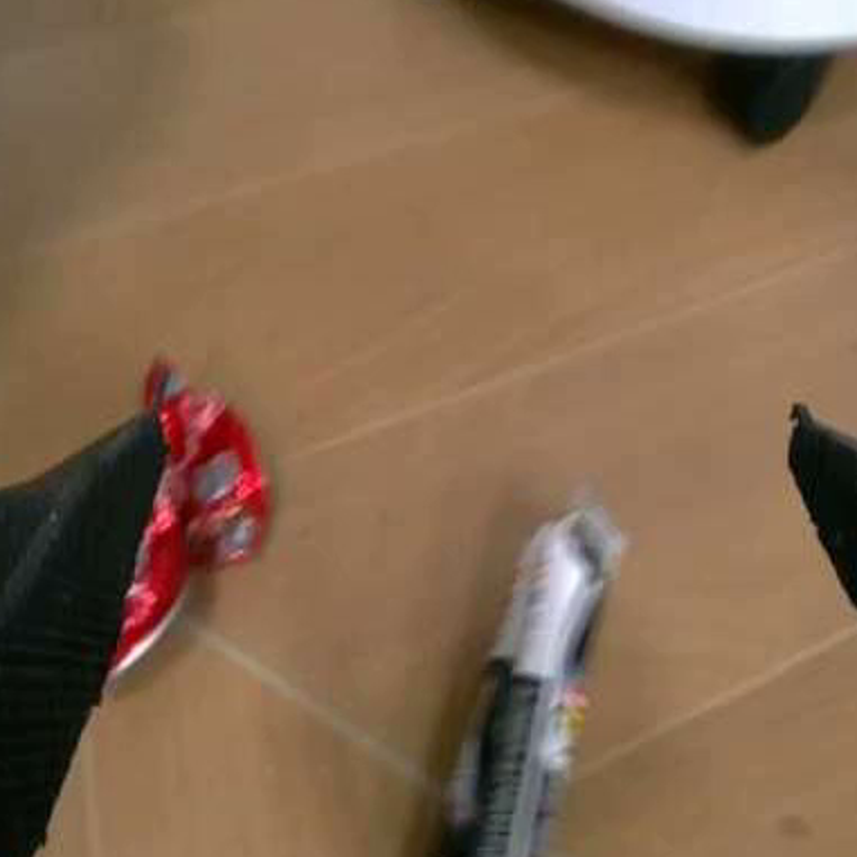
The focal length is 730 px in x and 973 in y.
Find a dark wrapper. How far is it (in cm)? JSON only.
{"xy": [518, 709], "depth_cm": 26.2}
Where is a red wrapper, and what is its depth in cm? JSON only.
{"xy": [199, 489], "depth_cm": 29.4}
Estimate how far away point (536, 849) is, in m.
0.25
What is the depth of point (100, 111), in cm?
45.1
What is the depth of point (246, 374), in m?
0.37
